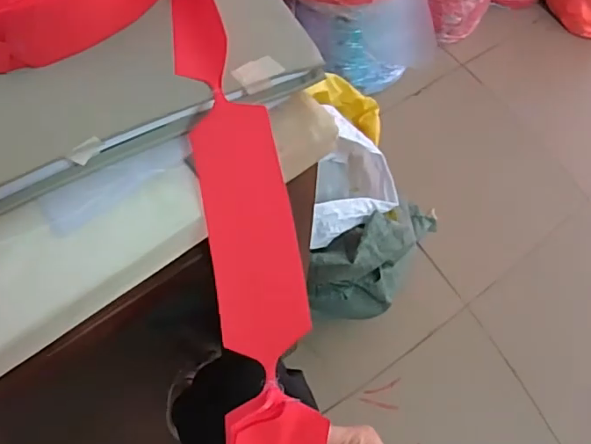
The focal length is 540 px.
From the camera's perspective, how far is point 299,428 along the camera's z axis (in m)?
0.322

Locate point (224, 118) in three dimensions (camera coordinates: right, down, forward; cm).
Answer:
(-4.8, -7.2, 37.2)

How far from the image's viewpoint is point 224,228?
0.363 metres

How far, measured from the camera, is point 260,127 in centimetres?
36.1

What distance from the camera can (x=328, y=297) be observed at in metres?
0.968

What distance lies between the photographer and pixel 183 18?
0.406 metres

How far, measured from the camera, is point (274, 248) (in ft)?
1.139

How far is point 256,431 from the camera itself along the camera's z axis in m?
0.309

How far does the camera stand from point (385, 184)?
85.3cm

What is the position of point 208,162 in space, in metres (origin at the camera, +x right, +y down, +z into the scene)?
(-0.060, -0.042, 0.374)

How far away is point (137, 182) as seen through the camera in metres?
0.385
